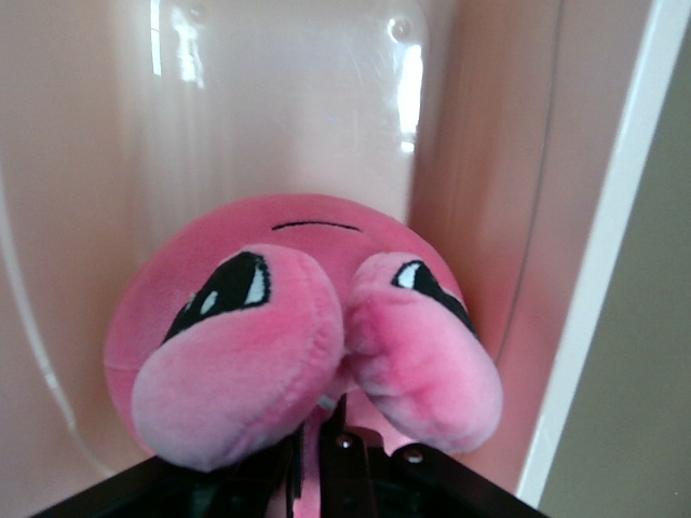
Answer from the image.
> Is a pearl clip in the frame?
nope
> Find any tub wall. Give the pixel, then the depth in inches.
(487, 162), 8 inches
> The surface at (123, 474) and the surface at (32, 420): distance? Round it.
6 inches
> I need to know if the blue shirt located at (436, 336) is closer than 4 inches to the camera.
not in the image
